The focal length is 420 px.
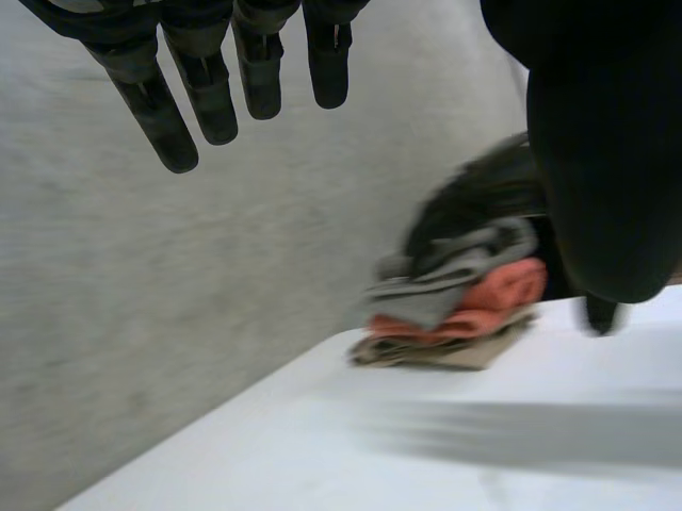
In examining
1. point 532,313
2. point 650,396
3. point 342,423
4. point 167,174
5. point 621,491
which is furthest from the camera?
point 167,174

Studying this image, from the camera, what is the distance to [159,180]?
2.291 ft

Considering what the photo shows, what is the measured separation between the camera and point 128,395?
1.965 ft

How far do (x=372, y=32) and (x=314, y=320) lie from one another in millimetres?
957

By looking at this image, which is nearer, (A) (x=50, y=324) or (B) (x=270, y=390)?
(A) (x=50, y=324)

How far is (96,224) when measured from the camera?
613 millimetres

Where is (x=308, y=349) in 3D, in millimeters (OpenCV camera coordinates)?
(-69, 187, 865)

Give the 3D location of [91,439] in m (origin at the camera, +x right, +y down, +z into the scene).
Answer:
(-0.336, 0.241, 0.555)

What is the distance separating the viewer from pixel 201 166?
0.77 meters

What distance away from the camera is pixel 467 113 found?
1765mm

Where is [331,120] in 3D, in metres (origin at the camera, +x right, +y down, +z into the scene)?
(-0.026, -0.356, 1.073)

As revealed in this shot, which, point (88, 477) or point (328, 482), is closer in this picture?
point (328, 482)

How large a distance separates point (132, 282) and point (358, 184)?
63.8 centimetres

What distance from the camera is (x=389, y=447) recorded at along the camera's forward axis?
385 millimetres

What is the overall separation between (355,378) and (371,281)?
0.49 meters

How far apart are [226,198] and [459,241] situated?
0.46 meters

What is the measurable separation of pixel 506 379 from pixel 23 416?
22.50 inches

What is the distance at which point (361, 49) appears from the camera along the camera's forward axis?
4.099 feet

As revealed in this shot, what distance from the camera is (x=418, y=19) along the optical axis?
62.34 inches

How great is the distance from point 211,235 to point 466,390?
1.674ft

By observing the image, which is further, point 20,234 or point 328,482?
point 20,234

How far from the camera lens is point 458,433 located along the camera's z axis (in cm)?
37.1

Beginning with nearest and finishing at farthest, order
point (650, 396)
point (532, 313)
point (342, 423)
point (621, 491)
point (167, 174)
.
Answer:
point (621, 491), point (650, 396), point (342, 423), point (532, 313), point (167, 174)
